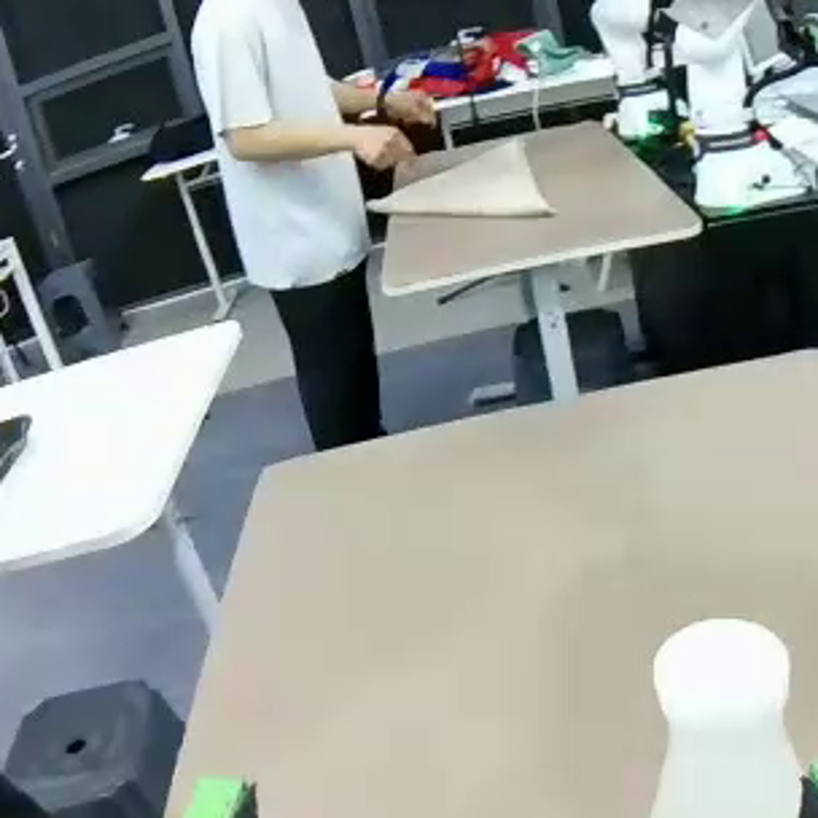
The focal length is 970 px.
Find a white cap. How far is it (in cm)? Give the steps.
Position in the image: (719, 674)
Opposite edges: (655, 672), (789, 672)
Size in the image = 789 − 655 = 134 px
Physical size ≈ 5.1 cm
Depth = focal length × physical size / size in the image = 970 × 5.1 / 134 = 36.9 cm
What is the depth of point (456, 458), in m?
0.905
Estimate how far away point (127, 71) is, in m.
4.361
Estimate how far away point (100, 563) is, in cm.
276.4
